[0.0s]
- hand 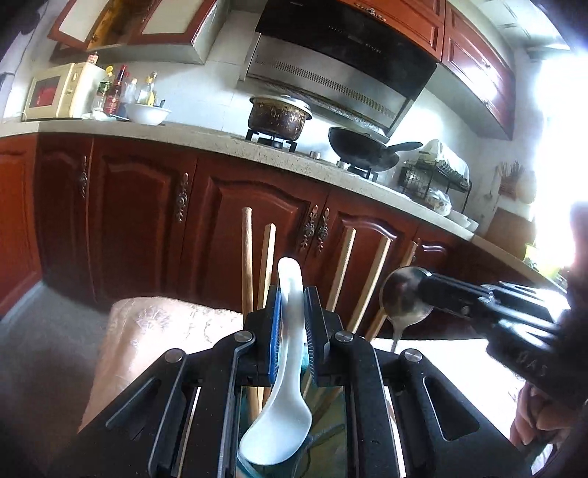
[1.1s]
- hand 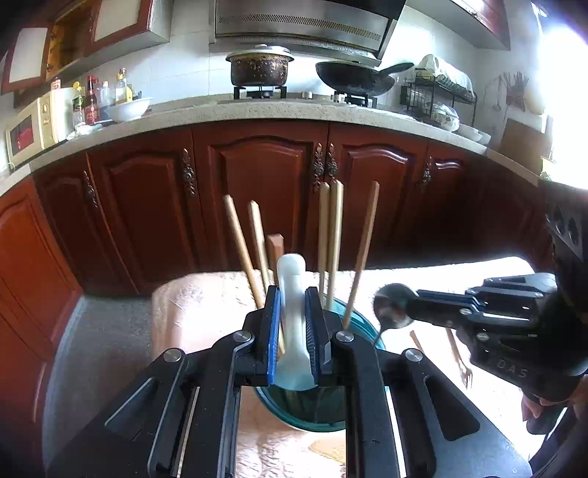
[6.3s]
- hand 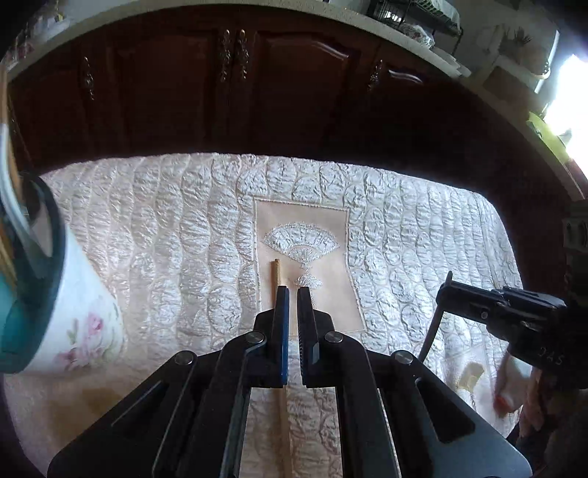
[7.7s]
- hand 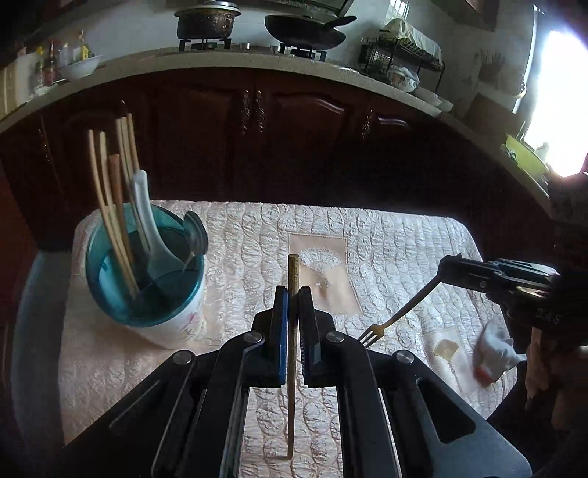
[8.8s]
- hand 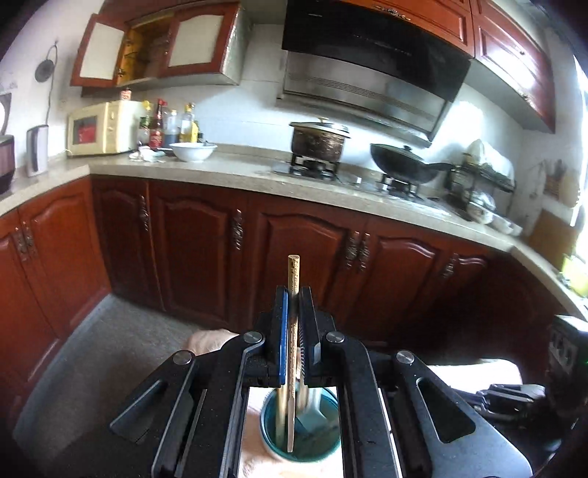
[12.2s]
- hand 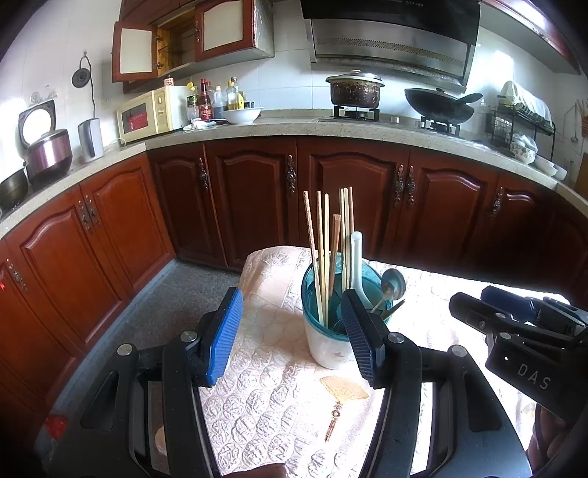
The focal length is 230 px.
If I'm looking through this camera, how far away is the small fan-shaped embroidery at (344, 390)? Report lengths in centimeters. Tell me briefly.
Estimated at 26.7 cm.
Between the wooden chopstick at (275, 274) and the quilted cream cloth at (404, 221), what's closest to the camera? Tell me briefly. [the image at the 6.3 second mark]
That would be the wooden chopstick.
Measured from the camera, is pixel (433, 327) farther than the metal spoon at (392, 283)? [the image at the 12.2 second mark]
yes
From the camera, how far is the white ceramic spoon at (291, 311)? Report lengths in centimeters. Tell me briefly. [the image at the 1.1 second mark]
The camera is 11.7 cm from the white ceramic spoon at (291, 311).
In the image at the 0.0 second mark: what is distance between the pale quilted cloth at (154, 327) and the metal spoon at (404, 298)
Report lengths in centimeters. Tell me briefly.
Around 26.5 cm, point to point.
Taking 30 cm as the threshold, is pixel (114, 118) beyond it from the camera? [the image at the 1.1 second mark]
yes
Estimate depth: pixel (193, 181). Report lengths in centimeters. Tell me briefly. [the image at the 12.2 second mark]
95.6 cm, roughly.
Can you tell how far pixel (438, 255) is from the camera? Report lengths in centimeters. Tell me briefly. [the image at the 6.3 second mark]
About 26.9 cm from the camera.
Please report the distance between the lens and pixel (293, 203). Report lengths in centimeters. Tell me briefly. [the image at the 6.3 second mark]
The depth is 22.8 cm.
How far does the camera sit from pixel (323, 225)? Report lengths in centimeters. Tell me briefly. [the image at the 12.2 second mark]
It's 30.2 cm away.
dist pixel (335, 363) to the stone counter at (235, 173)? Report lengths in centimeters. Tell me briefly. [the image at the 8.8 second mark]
Roughly 68.3 cm.
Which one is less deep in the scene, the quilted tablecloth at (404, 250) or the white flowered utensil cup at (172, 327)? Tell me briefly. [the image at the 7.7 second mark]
Should be the white flowered utensil cup.
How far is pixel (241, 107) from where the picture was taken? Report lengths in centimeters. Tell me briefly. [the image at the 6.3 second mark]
The depth is 56.3 cm.
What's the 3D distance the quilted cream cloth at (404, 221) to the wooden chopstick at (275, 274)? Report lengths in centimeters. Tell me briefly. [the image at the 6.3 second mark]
Just about 17.6 cm.
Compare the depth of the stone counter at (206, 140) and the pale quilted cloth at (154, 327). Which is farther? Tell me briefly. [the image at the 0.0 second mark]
I think the stone counter.
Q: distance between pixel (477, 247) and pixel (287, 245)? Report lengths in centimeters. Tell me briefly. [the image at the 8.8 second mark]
Estimated: 80.6 cm.
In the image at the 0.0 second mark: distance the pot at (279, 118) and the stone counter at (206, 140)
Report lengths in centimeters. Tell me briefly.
That's roughly 30.3 cm.
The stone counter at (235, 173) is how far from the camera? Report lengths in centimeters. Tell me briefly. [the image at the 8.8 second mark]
Approximately 67.7 cm.
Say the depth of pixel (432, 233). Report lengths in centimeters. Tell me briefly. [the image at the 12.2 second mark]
I'd say 77.4 cm.
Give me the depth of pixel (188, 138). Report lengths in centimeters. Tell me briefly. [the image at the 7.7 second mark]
Pixel (188, 138) sits about 62.6 cm away.
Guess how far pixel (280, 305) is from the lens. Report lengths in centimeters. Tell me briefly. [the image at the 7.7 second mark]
It's 9.9 cm away.
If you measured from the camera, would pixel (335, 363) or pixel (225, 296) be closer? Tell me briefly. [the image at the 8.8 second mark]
Pixel (335, 363) is nearer.
